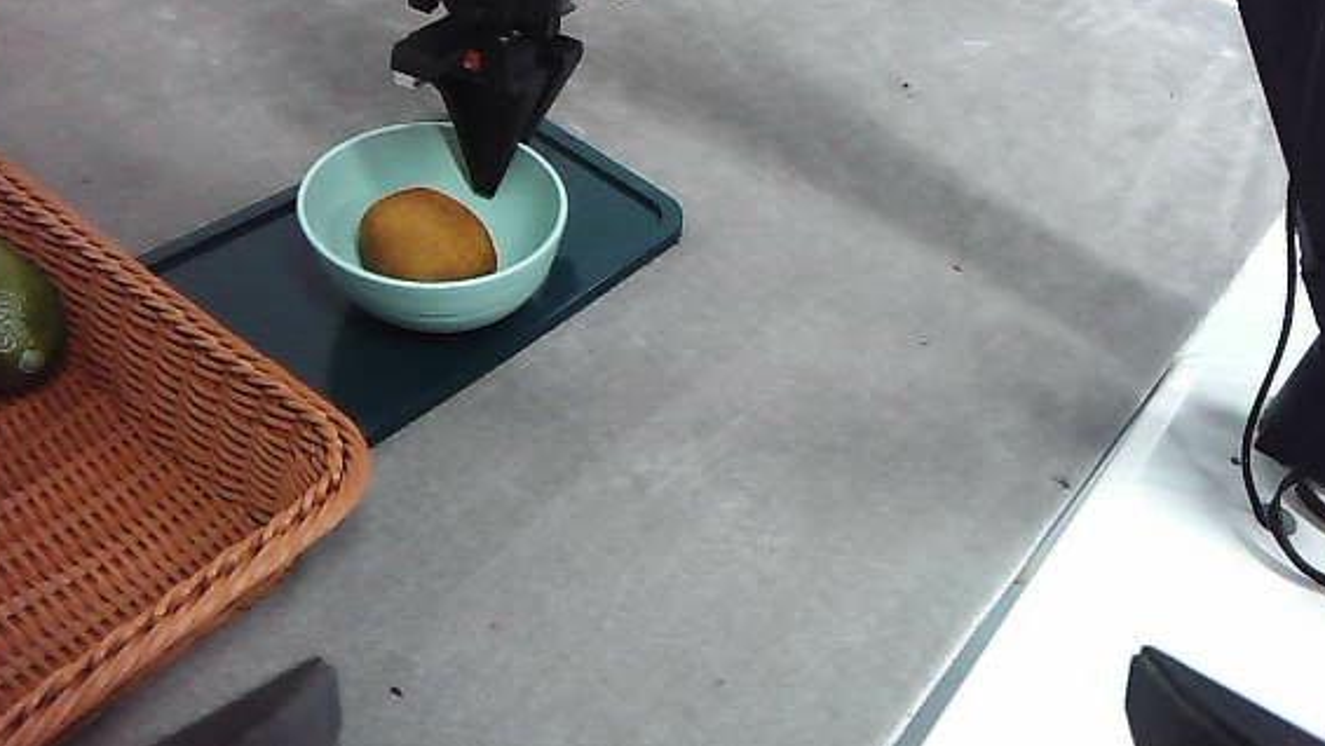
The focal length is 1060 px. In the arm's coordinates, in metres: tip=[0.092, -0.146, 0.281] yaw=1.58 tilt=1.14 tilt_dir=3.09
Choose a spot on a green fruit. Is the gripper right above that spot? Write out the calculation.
Green fruit: pixel (12, 315)
Where the gripper would land: below the image
Error right in the image ≈ -0.264 m
Error up in the image ≈ 0.262 m
Image right, in the arm's axes = (cos(yaw), sin(yaw)) = (cos(1.58), sin(1.58)) = (-0.009, 1.000)
Image up, in the arm's axes = (-sin(yaw), cos(yaw)) = (-1.000, -0.009)
Move = error right × image right + error up × image up = -0.264 × (-0.009, 1.000) + 0.262 × (-1.000, -0.009) = (-0.260, -0.266) m
New position = tip + move = (0.092, -0.146) + (-0.260, -0.266) = (-0.168, -0.412) m
Length of the move = √((-0.260)² + (-0.266)²) = 0.372 m
Lined up (within 0.02 m)? 0.372 ≥ 0.02, so no
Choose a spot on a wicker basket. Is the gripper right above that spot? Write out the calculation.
Wicker basket: pixel (111, 498)
Where the gripper would land: below the image
Error right in the image ≈ -0.220 m
Error up in the image ≈ 0.212 m
Image right, in the arm's axes = (cos(yaw), sin(yaw)) = (cos(1.58), sin(1.58)) = (-0.009, 1.000)
Image up, in the arm's axes = (-sin(yaw), cos(yaw)) = (-1.000, -0.009)
Move = error right × image right + error up × image up = -0.220 × (-0.009, 1.000) + 0.212 × (-1.000, -0.009) = (-0.210, -0.222) m
New position = tip + move = (0.092, -0.146) + (-0.210, -0.222) = (-0.118, -0.368) m
Length of the move = √((-0.210)² + (-0.222)²) = 0.306 m
Lined up (within 0.02 m)? 0.306 ≥ 0.02, so no
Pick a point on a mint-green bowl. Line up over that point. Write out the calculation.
Mint-green bowl: pixel (439, 306)
Where the gripper would land: below the image
Error right in the image ≈ -0.111 m
Error up in the image ≈ 0.316 m
Image right, in the arm's axes = (cos(yaw), sin(yaw)) = (cos(1.58), sin(1.58)) = (-0.009, 1.000)
Image up, in the arm's axes = (-sin(yaw), cos(yaw)) = (-1.000, -0.009)
Move = error right × image right + error up × image up = -0.111 × (-0.009, 1.000) + 0.316 × (-1.000, -0.009) = (-0.315, -0.114) m
New position = tip + move = (0.092, -0.146) + (-0.315, -0.114) = (-0.223, -0.260) m
Length of the move = √((-0.315)² + (-0.114)²) = 0.335 m
Lined up to begin with (within 0.02 m)? 0.335 ≥ 0.02, so no
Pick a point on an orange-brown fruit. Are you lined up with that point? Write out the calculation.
Orange-brown fruit: pixel (427, 233)
Where the gripper would land: below the image
Error right in the image ≈ -0.122 m
Error up in the image ≈ 0.350 m
Image right, in the arm's axes = (cos(yaw), sin(yaw)) = (cos(1.58), sin(1.58)) = (-0.009, 1.000)
Image up, in the arm's axes = (-sin(yaw), cos(yaw)) = (-1.000, -0.009)
Move = error right × image right + error up × image up = -0.122 × (-0.009, 1.000) + 0.350 × (-1.000, -0.009) = (-0.349, -0.125) m
New position = tip + move = (0.092, -0.146) + (-0.349, -0.125) = (-0.257, -0.271) m
Length of the move = √((-0.349)² + (-0.125)²) = 0.371 m
Lined up (within 0.02 m)? 0.371 ≥ 0.02, so no
